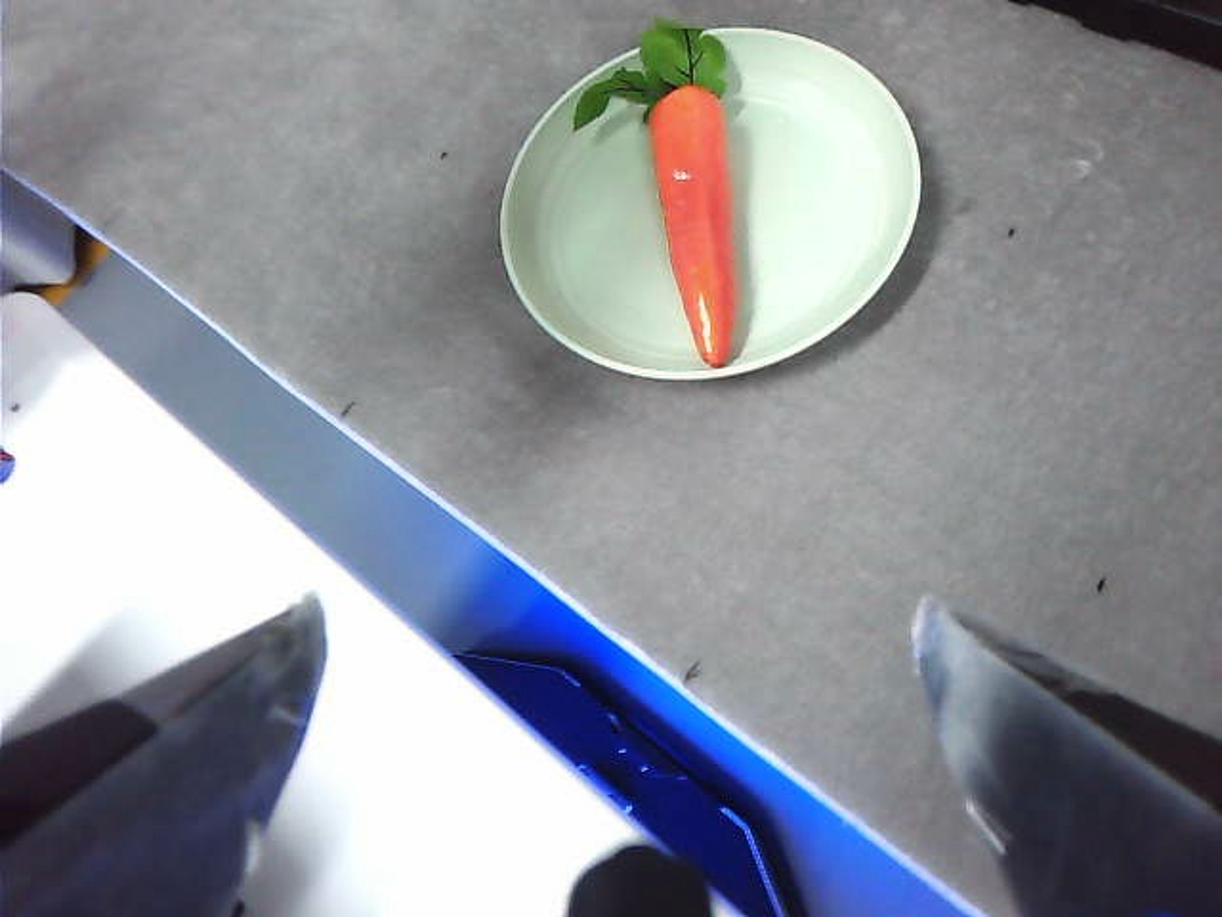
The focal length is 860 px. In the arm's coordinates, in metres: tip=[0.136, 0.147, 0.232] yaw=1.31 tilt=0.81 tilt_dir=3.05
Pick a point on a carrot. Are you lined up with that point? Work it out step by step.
Carrot: pixel (680, 85)
Where the gripper would land if it went straight down: (720, 757)
Offset right in the picture ≈ -0.006 m
Offset up in the picture ≈ 0.313 m
Picture right, in the arm's axes = (cos(yaw), sin(yaw)) = (cos(1.31), sin(1.31)) = (0.258, 0.966)
Picture up, in the arm's axes = (-sin(yaw), cos(yaw)) = (-0.966, 0.258)
Move = offset right * picture right + offset up * picture up = -0.006 * (0.258, 0.966) + 0.313 * (-0.966, 0.258) = (-0.304, 0.075) m
Goal = tip + move = (0.136, 0.147) + (-0.304, 0.075) = (-0.168, 0.222) m
Distance to move = sqrt((-0.304)^2 + 0.075^2) = 0.313 m
Lined up (within 0.02 m)? 0.313 >= 0.02, so no
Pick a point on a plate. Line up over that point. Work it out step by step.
Plate: pixel (825, 167)
Where the gripper would land if it went straight down: (720, 757)
Offset right in the picture ≈ 0.062 m
Offset up in the picture ≈ 0.272 m
Picture right, in the arm's axes = (cos(yaw), sin(yaw)) = (cos(1.31), sin(1.31)) = (0.258, 0.966)
Picture up, in the arm's axes = (-sin(yaw), cos(yaw)) = (-0.966, 0.258)
Move = offset right * picture right + offset up * picture up = 0.062 * (0.258, 0.966) + 0.272 * (-0.966, 0.258) = (-0.247, 0.130) m
Goal = tip + move = (0.136, 0.147) + (-0.247, 0.130) = (-0.111, 0.277) m
Distance to move = sqrt((-0.247)^2 + 0.130^2) = 0.279 m
Already lined up (within 0.02 m)? 0.279 >= 0.02, so no
